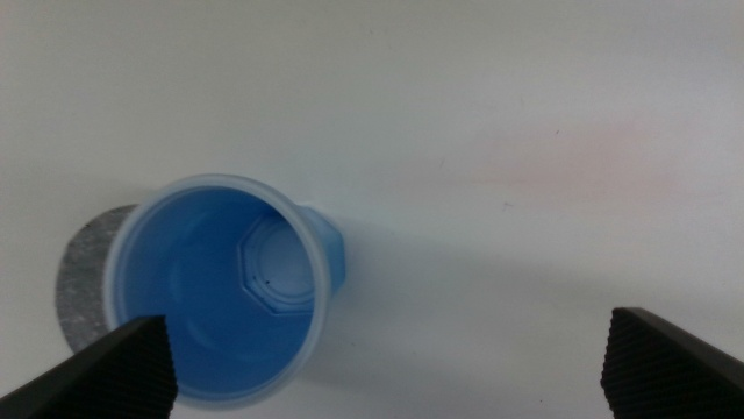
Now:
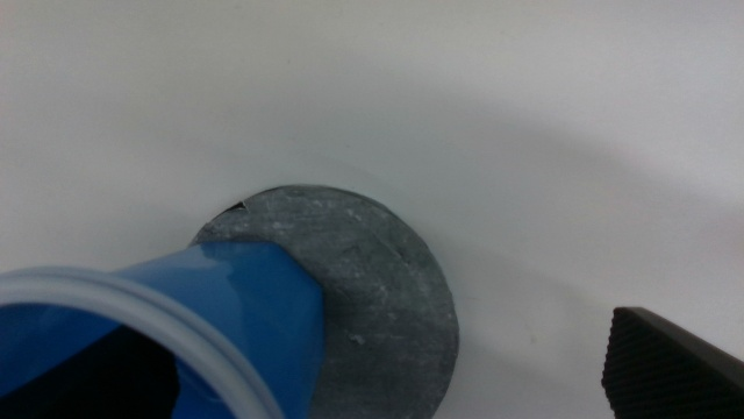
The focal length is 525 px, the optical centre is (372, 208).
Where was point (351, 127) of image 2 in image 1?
[155, 156]
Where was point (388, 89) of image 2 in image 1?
[172, 128]
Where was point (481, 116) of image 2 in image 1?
[229, 133]
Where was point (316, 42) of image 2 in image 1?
[126, 109]
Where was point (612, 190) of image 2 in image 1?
[315, 162]
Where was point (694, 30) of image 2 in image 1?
[338, 57]
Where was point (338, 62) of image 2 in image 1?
[141, 118]
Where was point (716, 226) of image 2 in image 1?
[383, 171]
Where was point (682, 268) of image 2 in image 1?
[370, 202]
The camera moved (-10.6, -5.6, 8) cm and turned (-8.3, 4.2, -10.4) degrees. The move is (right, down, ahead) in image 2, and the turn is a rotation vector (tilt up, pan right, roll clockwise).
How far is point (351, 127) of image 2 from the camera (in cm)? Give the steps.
Match in image 1: (155, 156)
Lens distortion: small
Corrected for the turn = (155, 156) rotated by (8.3, -4.2, 10.4) degrees = (122, 30)
Disparity in x = 122 − 351 = -229 px
Pixels from centre = 122 − 372 = -250 px
Depth = (focal length × move right − pixels from centre × move ahead) ÷ disparity = (525 × (-10.6) − (-250) × 8) ÷ (-229) = (-5565 − (-2000)) ÷ (-229) = -3565 ÷ (-229) = 15.6 cm
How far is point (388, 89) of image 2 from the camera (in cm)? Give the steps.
Match in image 1: (172, 128)
Lens distortion: small
Corrected for the turn = (172, 128) rotated by (8.3, -4.2, 10.4) degrees = (144, 3)
Disparity in x = 144 − 388 = -244 px
Pixels from centre = 144 − 372 = -228 px
Depth = (focal length × move right − pixels from centre × move ahead) ÷ disparity = (525 × (-10.6) − (-228) × 8) ÷ (-244) = (-5565 − (-1824)) ÷ (-244) = -3741 ÷ (-244) = 15.3 cm
